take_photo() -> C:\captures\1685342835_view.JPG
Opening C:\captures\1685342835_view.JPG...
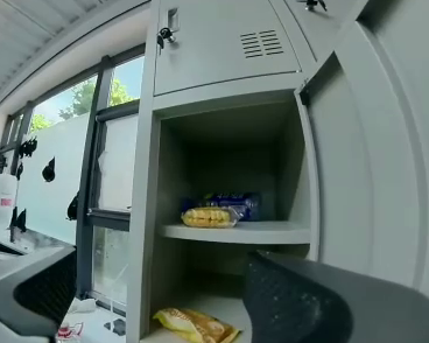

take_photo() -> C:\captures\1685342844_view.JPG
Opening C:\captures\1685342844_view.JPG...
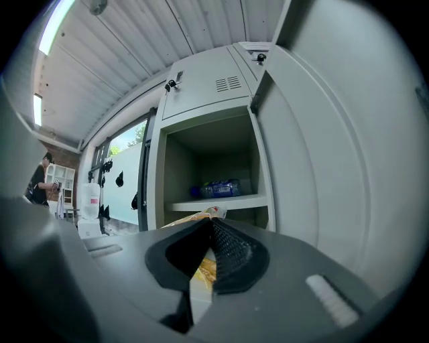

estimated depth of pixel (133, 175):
1258 millimetres.
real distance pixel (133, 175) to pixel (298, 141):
1721 millimetres.
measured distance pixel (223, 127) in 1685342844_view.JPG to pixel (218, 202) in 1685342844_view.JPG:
231 millimetres.
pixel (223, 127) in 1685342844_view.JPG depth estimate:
316 millimetres.
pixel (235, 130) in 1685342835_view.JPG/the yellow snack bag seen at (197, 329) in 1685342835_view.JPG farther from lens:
Pixel (235, 130) in 1685342835_view.JPG.
